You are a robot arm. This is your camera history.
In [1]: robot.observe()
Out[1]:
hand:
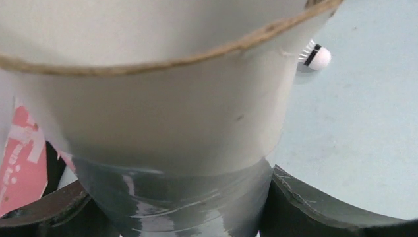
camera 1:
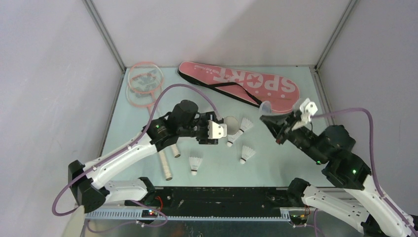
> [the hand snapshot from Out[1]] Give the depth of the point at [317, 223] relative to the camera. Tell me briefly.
Approximately 0.066 m.
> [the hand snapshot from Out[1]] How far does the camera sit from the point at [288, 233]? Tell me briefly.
Estimated at 0.086 m.
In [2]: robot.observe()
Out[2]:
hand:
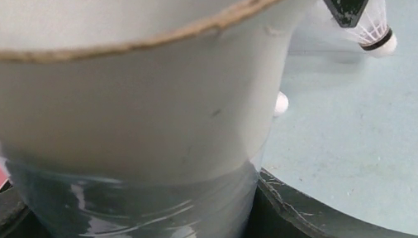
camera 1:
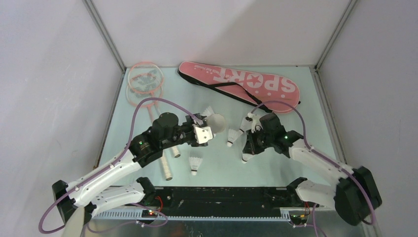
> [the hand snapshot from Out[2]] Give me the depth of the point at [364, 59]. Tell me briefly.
About 0.368 m.
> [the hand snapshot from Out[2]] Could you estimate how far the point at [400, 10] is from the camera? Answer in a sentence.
The point at [400, 10] sits about 0.366 m away.
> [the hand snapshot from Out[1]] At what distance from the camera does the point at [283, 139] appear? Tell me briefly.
Maybe 0.348 m.
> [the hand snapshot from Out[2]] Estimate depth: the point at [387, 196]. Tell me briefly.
0.331 m.
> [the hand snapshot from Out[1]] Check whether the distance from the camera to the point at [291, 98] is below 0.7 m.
Yes
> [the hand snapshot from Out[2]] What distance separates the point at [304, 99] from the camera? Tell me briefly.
About 0.382 m.
